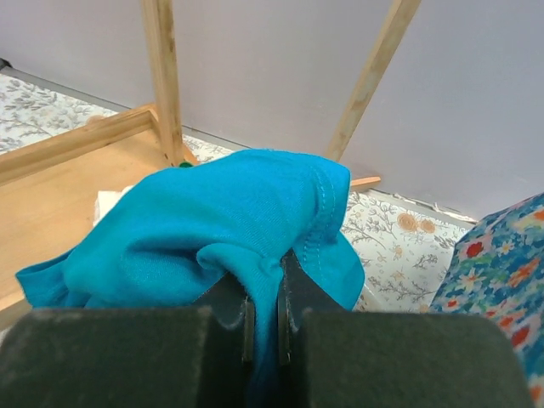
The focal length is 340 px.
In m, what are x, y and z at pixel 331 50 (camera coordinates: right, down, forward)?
(0.084, -0.222, 0.468)

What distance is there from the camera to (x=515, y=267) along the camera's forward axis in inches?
13.58

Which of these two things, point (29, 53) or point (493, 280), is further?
point (29, 53)

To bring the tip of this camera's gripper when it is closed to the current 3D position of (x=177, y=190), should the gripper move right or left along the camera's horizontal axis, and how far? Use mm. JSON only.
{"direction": "left", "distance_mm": 35}

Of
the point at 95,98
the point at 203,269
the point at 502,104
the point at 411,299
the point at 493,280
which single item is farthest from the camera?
the point at 95,98

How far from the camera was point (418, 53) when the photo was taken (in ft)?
1.442

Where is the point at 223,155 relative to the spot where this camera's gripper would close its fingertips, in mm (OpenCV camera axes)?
(-91, -120, 491)

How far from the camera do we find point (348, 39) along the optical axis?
0.449 metres

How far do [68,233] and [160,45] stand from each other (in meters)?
0.315

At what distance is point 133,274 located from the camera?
11.3 cm

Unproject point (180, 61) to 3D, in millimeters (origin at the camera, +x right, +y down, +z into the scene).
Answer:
(-152, -242, 551)

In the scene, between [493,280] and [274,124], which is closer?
[493,280]

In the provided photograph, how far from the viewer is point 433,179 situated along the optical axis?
0.621 metres

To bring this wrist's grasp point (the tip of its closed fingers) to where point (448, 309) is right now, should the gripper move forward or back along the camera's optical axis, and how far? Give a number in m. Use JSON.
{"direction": "forward", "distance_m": 0.236}

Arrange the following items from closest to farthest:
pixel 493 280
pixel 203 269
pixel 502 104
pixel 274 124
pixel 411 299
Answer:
pixel 203 269, pixel 493 280, pixel 502 104, pixel 411 299, pixel 274 124

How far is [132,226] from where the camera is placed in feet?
0.413

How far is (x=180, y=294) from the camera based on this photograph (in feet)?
0.364

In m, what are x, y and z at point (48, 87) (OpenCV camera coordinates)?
(-0.443, -0.239, 0.652)

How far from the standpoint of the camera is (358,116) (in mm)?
445

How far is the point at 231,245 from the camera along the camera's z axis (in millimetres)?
107

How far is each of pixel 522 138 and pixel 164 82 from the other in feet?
1.721

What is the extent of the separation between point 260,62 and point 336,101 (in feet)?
0.438

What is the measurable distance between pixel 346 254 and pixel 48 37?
68.7 cm

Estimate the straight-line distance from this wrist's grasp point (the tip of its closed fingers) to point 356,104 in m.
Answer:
0.335

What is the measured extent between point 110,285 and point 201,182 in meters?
0.049

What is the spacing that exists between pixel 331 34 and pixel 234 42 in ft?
0.482

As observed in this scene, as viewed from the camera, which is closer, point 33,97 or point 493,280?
point 493,280
